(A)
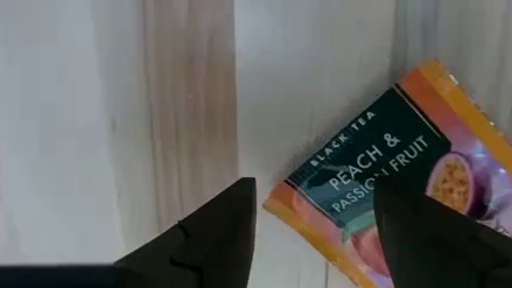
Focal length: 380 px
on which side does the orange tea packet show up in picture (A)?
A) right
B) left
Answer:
A) right
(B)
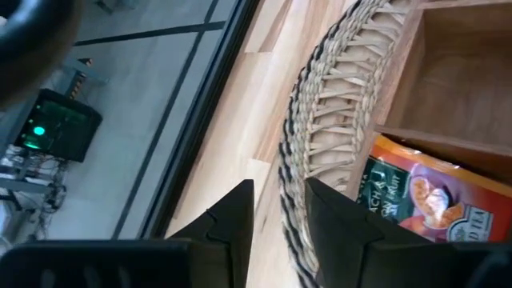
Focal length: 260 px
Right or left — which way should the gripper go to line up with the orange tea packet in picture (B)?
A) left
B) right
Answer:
B) right
